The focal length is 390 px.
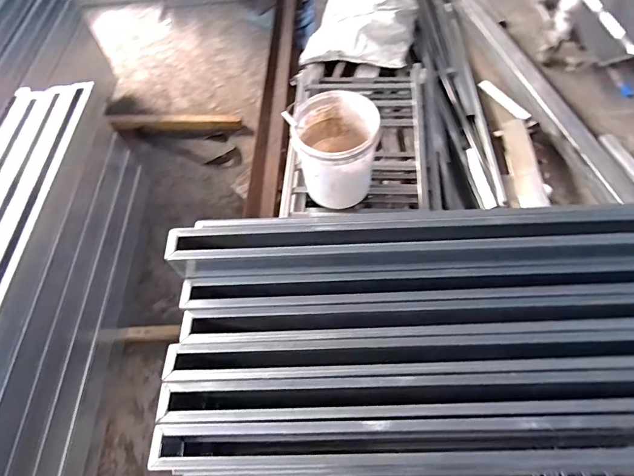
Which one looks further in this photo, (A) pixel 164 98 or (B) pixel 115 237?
(A) pixel 164 98

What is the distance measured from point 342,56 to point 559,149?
1164mm

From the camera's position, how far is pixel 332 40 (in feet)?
6.938

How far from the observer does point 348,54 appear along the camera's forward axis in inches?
80.85

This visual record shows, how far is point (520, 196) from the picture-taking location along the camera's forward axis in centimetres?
171.6

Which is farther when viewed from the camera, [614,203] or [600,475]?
[614,203]

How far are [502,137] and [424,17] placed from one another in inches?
41.08

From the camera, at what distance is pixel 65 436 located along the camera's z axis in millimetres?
1191

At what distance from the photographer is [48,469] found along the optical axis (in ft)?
3.662

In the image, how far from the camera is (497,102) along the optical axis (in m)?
2.001

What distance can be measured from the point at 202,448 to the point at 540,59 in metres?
2.407

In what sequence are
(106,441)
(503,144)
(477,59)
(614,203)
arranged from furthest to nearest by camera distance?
(477,59)
(503,144)
(614,203)
(106,441)

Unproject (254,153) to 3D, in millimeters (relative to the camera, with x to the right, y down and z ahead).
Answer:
(-319, -432, 1999)

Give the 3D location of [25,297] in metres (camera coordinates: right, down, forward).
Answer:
(-0.805, 0.163, 1.082)

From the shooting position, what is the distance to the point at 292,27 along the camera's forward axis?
236.6 cm

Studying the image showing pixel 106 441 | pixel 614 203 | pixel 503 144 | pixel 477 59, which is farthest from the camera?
pixel 477 59

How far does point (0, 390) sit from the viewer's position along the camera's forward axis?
0.988m

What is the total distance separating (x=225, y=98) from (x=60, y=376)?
1688 millimetres

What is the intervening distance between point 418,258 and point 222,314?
0.515 metres

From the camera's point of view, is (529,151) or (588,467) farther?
(529,151)

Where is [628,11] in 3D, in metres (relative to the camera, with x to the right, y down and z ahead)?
(1.442, -1.045, 1.815)

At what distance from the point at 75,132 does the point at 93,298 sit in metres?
0.576

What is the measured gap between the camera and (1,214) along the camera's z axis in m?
1.164
